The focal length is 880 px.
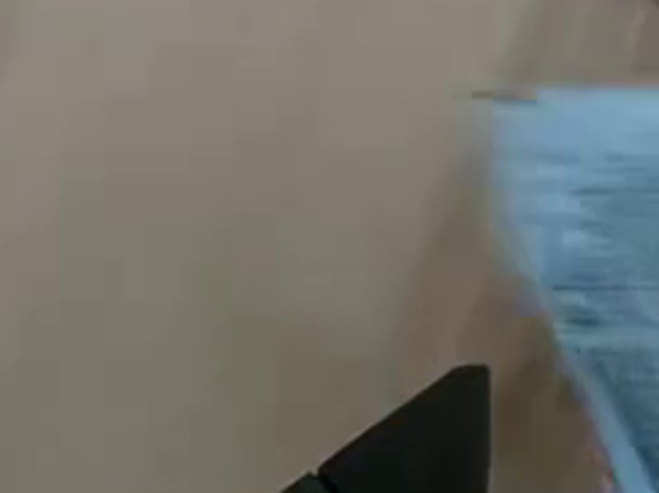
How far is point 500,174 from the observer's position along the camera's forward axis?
4.37 inches

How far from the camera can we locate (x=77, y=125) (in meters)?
0.130

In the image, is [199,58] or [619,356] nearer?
[619,356]

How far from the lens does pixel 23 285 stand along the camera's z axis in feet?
0.428

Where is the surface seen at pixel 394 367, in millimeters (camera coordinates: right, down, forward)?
(9, 15, 114)

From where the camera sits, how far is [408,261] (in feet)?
0.376

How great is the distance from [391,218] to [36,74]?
0.177 feet

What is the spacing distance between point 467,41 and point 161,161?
0.044m

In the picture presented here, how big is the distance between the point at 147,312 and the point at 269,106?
3.2cm

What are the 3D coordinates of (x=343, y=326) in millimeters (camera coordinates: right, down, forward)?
(2, 10, 117)

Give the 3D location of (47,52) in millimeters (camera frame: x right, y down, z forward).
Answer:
(-37, -27, 132)

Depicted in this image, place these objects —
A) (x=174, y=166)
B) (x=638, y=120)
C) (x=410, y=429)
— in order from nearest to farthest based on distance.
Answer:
(x=410, y=429), (x=638, y=120), (x=174, y=166)

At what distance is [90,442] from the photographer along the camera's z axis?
4.95 inches

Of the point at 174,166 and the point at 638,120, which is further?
the point at 174,166

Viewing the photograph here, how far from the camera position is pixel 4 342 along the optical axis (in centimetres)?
13.1

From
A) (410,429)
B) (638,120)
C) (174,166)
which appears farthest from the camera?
(174,166)

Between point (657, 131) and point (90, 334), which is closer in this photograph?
point (657, 131)

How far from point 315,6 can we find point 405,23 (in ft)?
0.041

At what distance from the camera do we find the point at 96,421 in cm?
12.6

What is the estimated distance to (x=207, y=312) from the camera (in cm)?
12.2

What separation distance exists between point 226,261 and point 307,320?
0.014 meters

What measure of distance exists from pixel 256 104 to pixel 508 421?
2.11 inches

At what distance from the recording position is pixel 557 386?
10.8 centimetres
